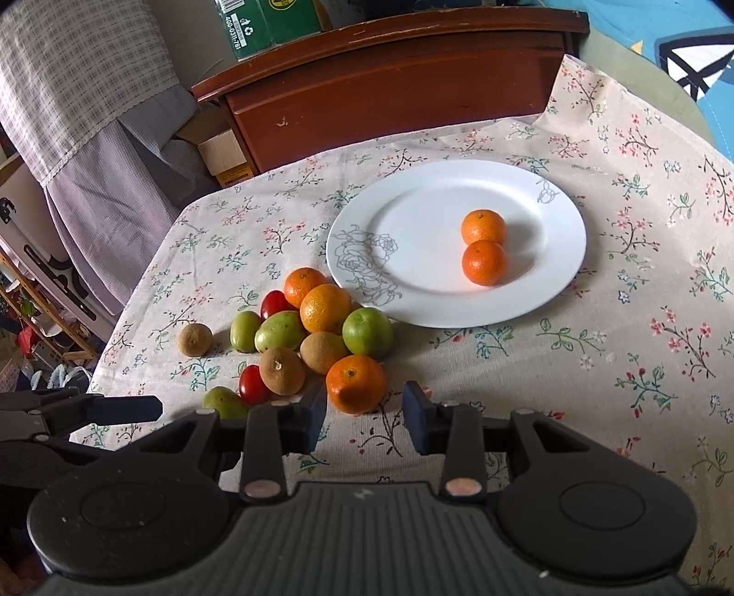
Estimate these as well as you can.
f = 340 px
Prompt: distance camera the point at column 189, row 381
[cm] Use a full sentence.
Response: The point at column 189, row 381 lies at roughly 23.6 cm from the camera.

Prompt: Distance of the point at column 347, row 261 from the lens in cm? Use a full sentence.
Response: The point at column 347, row 261 has a depth from the camera of 25.6 cm.

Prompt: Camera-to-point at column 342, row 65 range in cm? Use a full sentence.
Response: From where the picture was taken, the point at column 342, row 65 is about 32.2 cm away.

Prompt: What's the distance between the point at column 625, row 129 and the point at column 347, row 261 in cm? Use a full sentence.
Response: The estimated distance from the point at column 347, row 261 to the point at column 625, row 129 is 30.4 cm.

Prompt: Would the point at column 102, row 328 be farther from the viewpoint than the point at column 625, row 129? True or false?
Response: true

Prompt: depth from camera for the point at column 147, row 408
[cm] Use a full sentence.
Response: The point at column 147, row 408 is at a depth of 19.4 cm.

